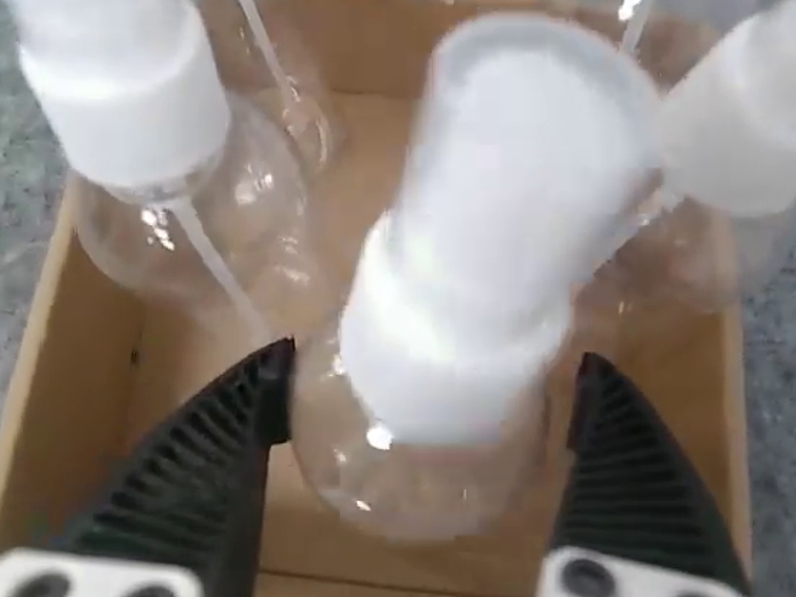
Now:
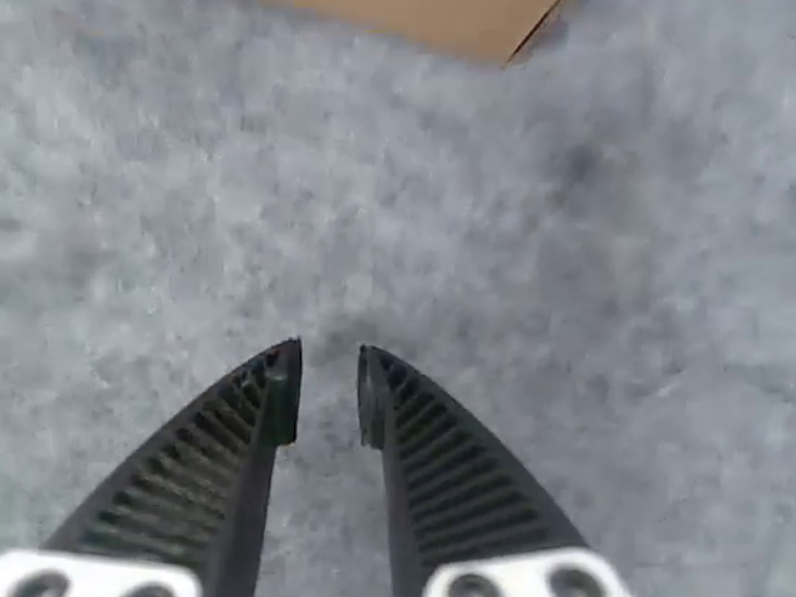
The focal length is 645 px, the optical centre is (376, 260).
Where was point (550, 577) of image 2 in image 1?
on the gripper
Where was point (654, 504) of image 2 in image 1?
out of view
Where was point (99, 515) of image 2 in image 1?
on the gripper
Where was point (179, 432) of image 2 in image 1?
on the gripper
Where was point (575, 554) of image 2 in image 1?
on the gripper
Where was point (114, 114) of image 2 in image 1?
out of view
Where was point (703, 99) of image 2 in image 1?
out of view
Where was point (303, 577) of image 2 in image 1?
out of view
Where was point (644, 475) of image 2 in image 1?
out of view
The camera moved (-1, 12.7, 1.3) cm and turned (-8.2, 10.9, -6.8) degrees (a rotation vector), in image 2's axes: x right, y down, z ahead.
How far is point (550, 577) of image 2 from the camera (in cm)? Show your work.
In image 1: it moves with the camera, so can't triangulate
Estimated depth ≈ 7.6 cm
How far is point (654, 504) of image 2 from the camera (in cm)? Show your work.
In image 1: out of view, so can't triangulate
Estimated depth ≈ 16.1 cm
